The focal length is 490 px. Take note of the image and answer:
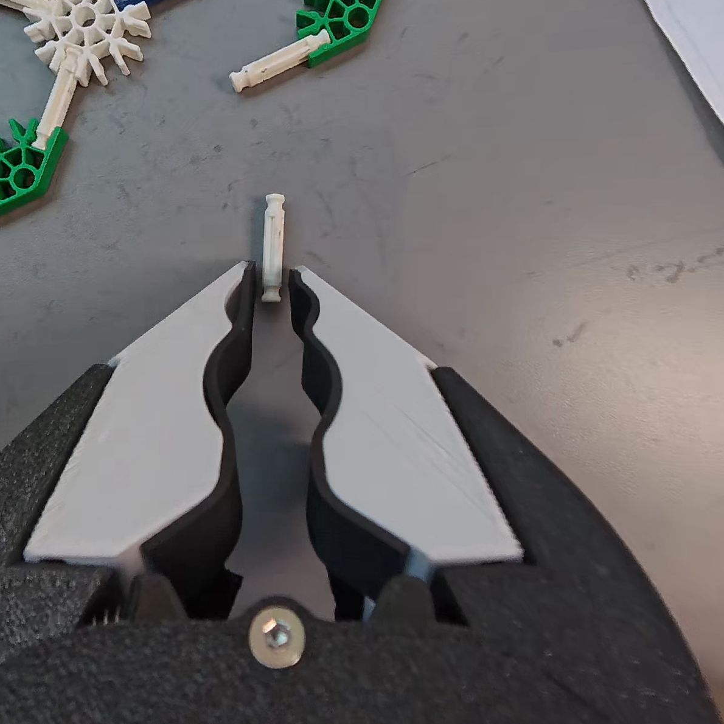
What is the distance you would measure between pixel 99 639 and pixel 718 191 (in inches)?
7.99

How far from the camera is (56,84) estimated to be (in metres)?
0.13

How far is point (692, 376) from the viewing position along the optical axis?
0.17m

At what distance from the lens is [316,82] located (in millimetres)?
150

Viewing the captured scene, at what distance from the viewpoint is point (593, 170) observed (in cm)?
16.6

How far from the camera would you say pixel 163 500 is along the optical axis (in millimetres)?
68

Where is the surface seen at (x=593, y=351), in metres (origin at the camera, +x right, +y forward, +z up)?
(0.070, 0.169, 0.005)

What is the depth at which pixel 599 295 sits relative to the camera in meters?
0.17

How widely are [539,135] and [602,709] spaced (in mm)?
153

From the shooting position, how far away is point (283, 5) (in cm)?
14.6

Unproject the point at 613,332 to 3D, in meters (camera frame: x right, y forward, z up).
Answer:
(0.076, 0.170, 0.011)

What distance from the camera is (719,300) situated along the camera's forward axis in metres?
0.17

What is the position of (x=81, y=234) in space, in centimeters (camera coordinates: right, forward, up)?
(-8.9, 13.9, 4.0)

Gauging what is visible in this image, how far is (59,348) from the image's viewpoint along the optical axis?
140 mm
